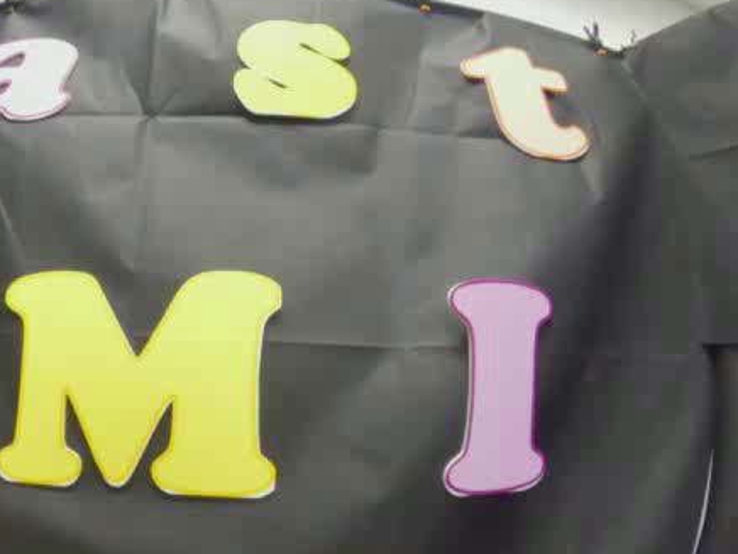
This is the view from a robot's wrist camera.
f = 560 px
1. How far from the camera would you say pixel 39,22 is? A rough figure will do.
Roughly 80 cm
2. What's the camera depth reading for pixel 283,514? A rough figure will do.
Roughly 58 cm
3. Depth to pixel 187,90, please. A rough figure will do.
Roughly 79 cm
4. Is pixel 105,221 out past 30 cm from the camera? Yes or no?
Yes
